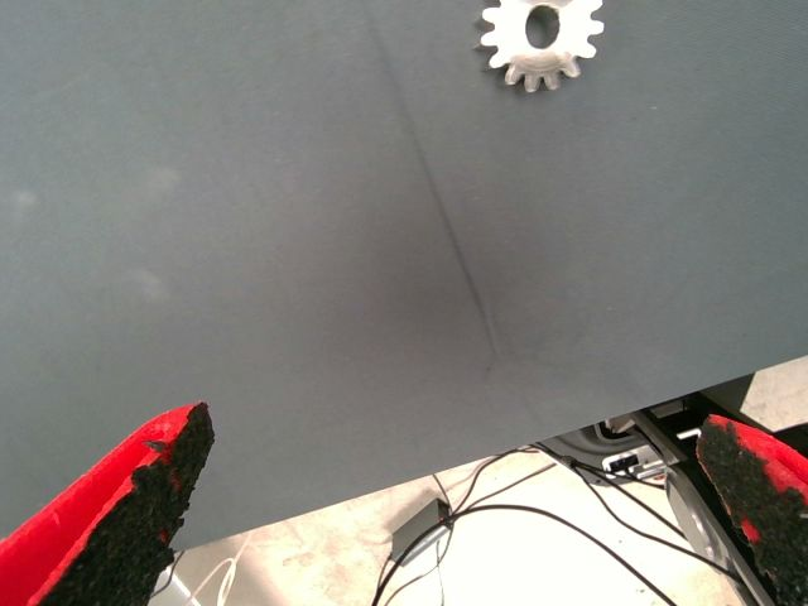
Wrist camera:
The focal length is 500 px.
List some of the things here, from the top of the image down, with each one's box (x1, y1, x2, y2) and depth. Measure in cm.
1. silver metal gear: [481, 0, 603, 92]; 22.3 cm
2. black power adapter: [390, 499, 452, 566]; 156.0 cm

